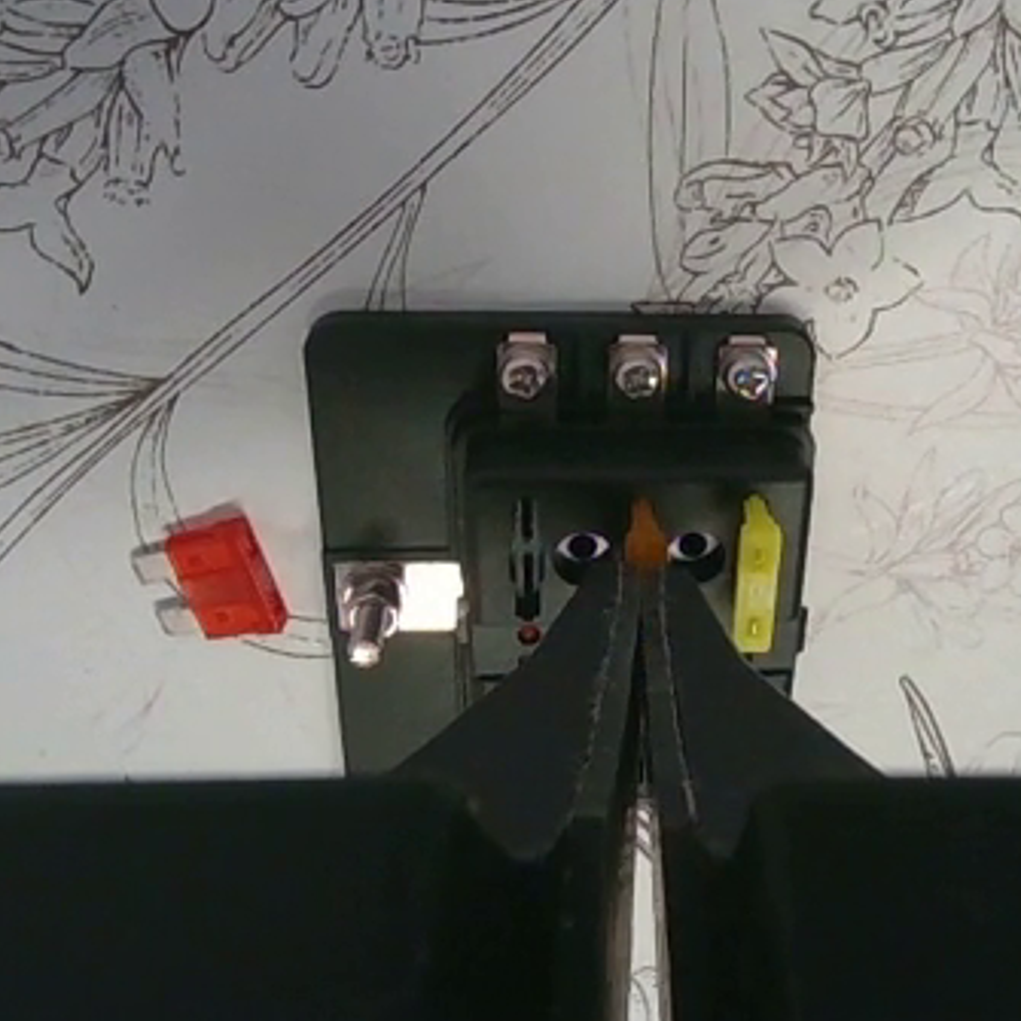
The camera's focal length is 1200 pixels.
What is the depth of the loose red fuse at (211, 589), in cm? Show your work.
True size ≈ 1.9 cm
Endpoints: (183, 523), (230, 635)
Apparent size = √((230 - 183)² + (635 - 523)²) = 121 px
Distance from the camera = focal length · true size / apparent size = 1200 · 1.9 / 121 = 18.8 cm
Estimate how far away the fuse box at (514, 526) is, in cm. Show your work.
True size ≈ 7.2 cm
Endpoints: (321, 543), (816, 501)
Apparent size = √((816 - 321)² + (543 - 501)²) = 497 px
Distance from the camera = focal length · true size / apparent size = 1200 · 7.2 / 497 = 17.4 cm
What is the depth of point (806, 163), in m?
0.161
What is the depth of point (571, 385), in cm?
16.5
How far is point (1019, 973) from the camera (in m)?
0.031
